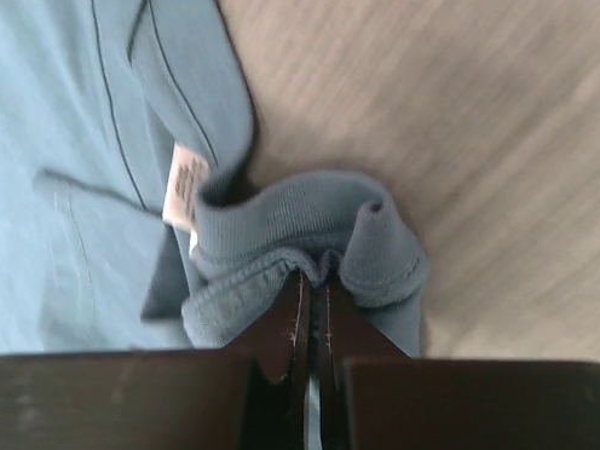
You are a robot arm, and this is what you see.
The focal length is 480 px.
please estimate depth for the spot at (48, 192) about 20.9 cm
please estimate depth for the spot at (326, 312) about 11.2 cm
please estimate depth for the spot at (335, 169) about 13.8 cm
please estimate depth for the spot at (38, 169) about 20.9 cm
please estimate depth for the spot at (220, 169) about 15.4 cm
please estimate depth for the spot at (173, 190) about 16.8 cm
